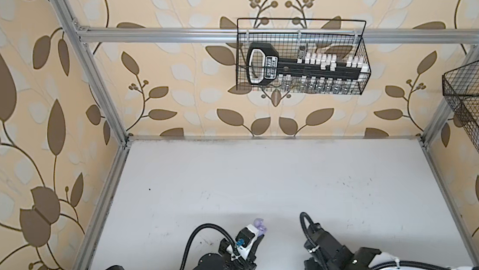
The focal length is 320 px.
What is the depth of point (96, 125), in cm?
109.6
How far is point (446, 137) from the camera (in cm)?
116.6
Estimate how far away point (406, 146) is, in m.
1.20
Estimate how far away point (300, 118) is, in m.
1.20
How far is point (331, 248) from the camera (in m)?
0.68
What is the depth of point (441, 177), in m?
1.17
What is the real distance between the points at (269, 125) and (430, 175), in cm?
60.1
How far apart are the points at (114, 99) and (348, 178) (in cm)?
86.9
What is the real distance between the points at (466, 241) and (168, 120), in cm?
109.0
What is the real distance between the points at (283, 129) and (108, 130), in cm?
66.5
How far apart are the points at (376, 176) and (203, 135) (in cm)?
66.5
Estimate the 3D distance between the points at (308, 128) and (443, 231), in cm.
56.8
